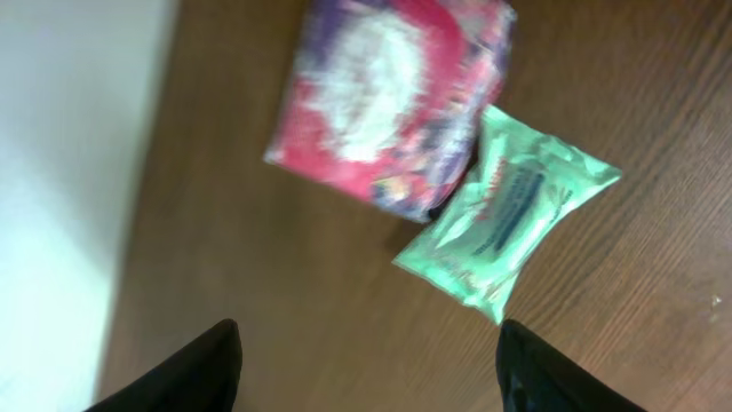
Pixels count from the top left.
How far does the TCP still need to travel forward to reach the level of the green wipes packet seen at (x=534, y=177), in cm? Number only.
13.5
need to line the fingers up with the green wipes packet, which way, left or right?
right
